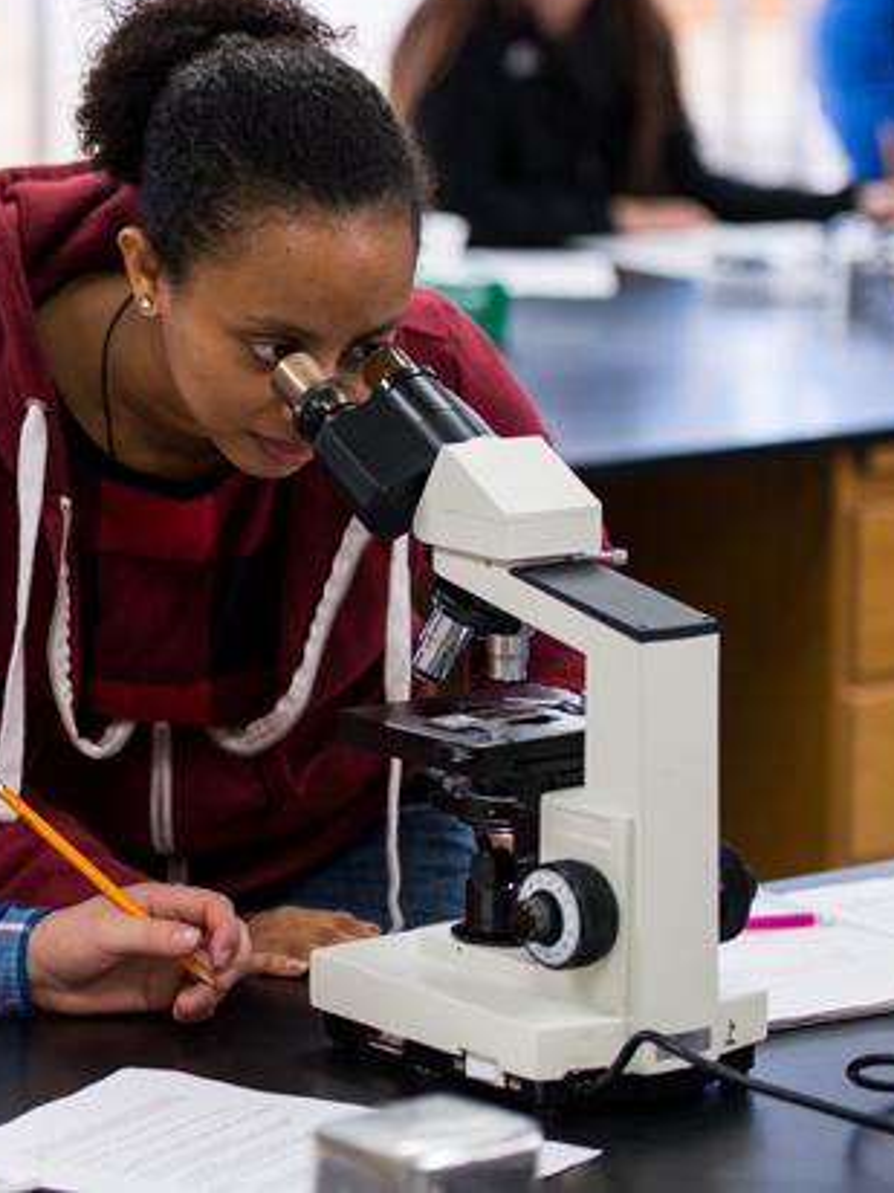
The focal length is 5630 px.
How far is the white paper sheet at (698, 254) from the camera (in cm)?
520.7
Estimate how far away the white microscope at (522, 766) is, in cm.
254.7
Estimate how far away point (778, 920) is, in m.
2.809
